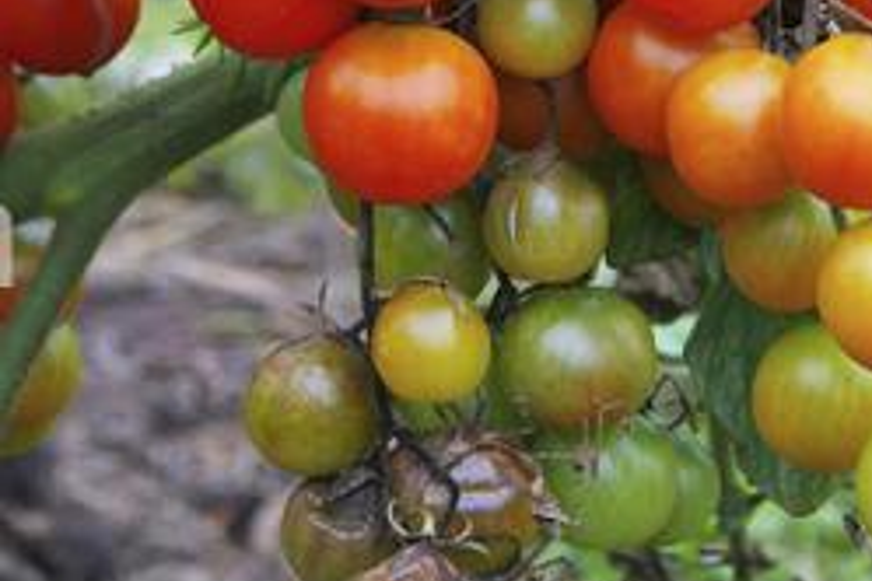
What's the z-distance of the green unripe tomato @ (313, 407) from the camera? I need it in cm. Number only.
76.8
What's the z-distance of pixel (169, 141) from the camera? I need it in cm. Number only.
93.4
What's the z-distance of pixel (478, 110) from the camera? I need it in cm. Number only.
72.7
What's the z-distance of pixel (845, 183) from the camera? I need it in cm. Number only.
69.5
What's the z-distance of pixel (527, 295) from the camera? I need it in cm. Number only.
78.4
